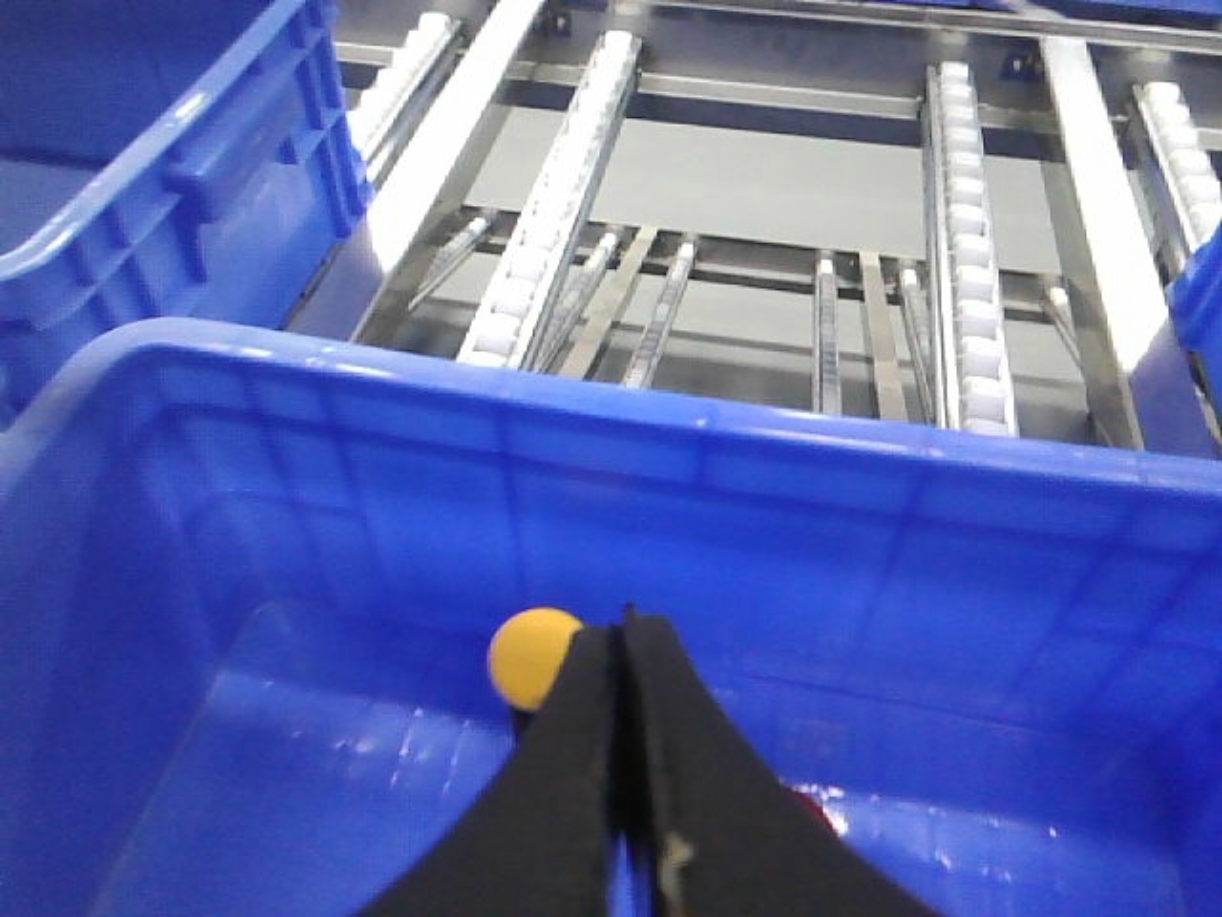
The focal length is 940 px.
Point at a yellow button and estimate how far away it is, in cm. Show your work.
Location: (527, 648)
Edge pixels: (504, 696), (549, 607)
Apparent span = √((549 − 504)² + (696 − 607)²) = 100 px
Physical span ≈ 3.5 cm
Distance from the camera = focal length × physical span / apparent span = 940 × 3.5 / 100 = 32.9 cm
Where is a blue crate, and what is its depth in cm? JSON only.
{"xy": [273, 535], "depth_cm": 40.1}
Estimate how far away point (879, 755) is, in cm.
39.0
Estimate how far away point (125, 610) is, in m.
0.346
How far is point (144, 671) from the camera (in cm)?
36.4
